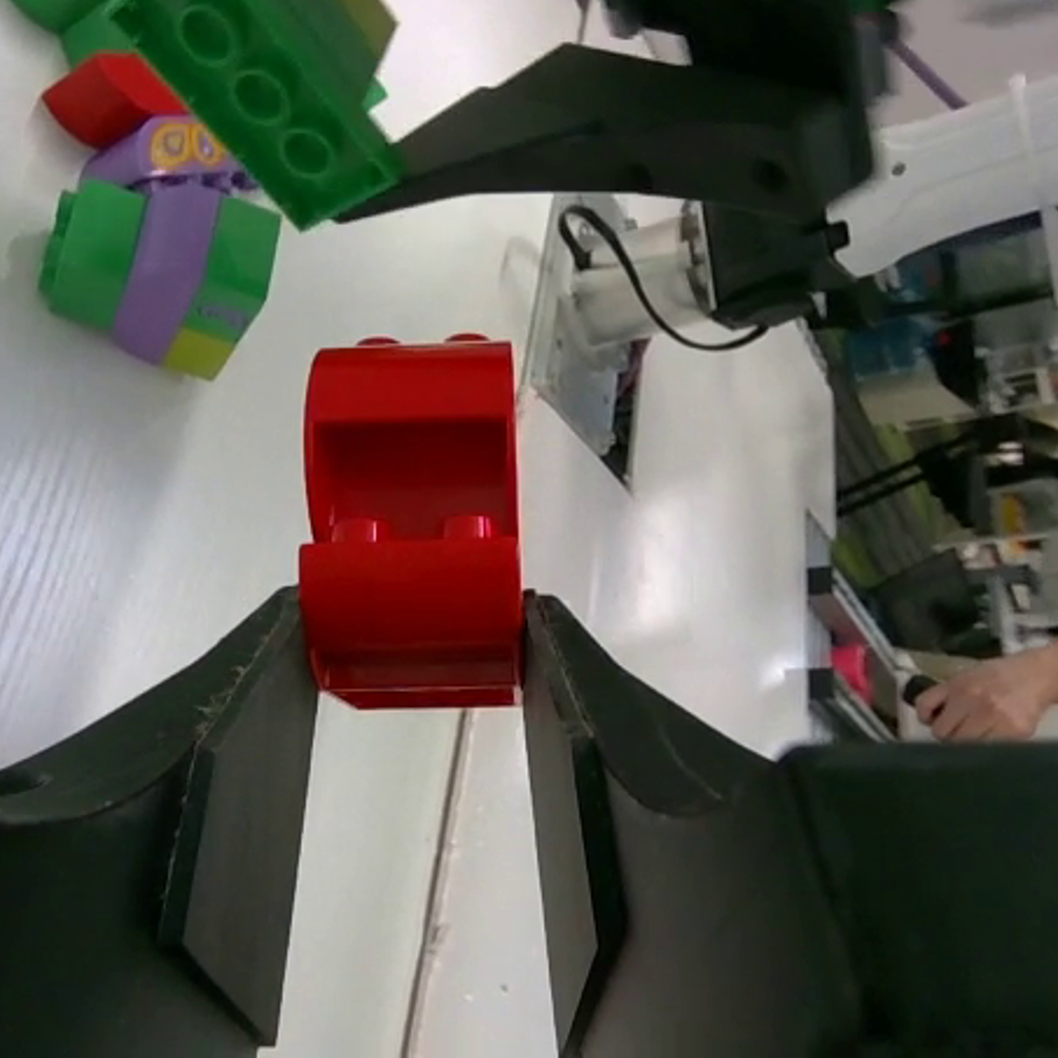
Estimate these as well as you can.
Operator: Q: distance between the purple brick located at [178, 227] and the green brick located at [225, 40]? (Unit: m)
Robot: 0.086 m
Operator: Depth-wise, which is further back, the purple brick located at [178, 227] or the green brick located at [225, 40]?
Robot: the purple brick
Operator: Determine the physical width of the purple brick located at [178, 227]. (Unit: m)
Robot: 0.021 m
